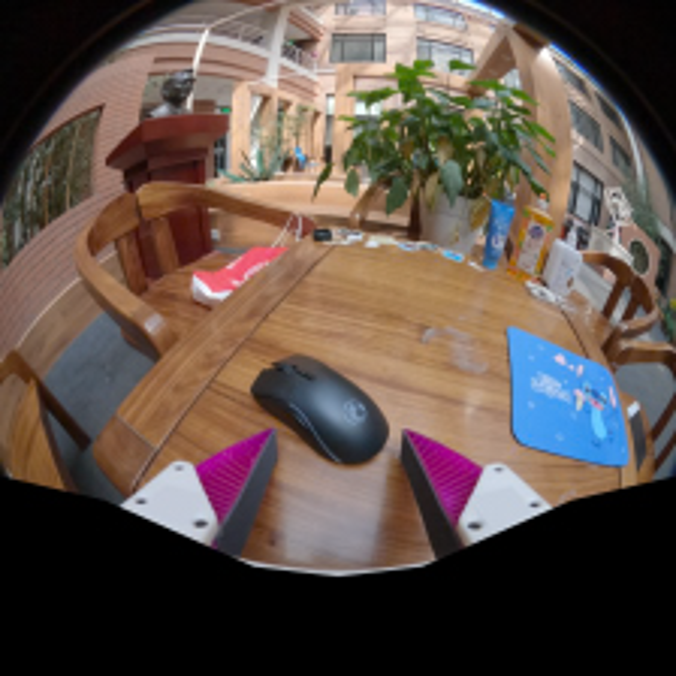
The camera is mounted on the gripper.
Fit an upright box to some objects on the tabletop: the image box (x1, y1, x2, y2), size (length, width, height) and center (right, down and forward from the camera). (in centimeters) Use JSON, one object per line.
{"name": "black computer mouse", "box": [250, 356, 389, 465], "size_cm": [11.3, 5.1, 3.8], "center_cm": [-1.6, 5.6, 20.3]}

